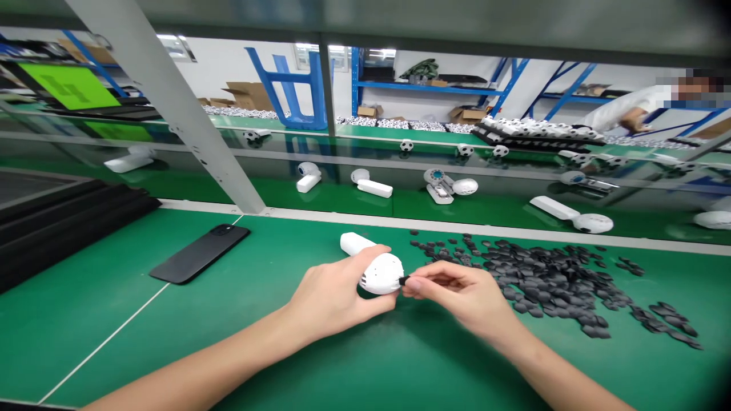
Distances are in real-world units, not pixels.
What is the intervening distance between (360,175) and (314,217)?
236mm

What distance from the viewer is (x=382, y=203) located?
21.40 inches

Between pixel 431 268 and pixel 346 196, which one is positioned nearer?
pixel 431 268

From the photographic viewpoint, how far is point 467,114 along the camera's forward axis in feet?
7.466

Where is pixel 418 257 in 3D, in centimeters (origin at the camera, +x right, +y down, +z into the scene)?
(9.6, 13.4, 35.7)

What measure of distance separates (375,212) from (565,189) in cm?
79.0

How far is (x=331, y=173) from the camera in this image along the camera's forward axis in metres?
1.342

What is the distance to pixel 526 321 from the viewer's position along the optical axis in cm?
27.9

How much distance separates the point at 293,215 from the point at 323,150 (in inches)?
36.99

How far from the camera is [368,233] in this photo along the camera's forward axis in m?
0.391

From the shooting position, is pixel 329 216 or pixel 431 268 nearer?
pixel 431 268

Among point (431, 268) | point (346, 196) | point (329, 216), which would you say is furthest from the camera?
point (346, 196)

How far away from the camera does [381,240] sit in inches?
15.22

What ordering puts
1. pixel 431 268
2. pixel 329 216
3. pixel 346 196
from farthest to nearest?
pixel 346 196
pixel 329 216
pixel 431 268

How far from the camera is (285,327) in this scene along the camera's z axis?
0.183 m

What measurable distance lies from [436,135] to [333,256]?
2.190 metres

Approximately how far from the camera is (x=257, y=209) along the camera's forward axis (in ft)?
1.420

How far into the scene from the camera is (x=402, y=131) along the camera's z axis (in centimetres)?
202.9

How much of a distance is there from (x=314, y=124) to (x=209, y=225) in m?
0.957

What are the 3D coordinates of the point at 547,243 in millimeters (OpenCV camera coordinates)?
(414, 112, 414)

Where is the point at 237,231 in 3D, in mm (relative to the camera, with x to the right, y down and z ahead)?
(-282, 69, 376)

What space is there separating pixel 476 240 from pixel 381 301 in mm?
306
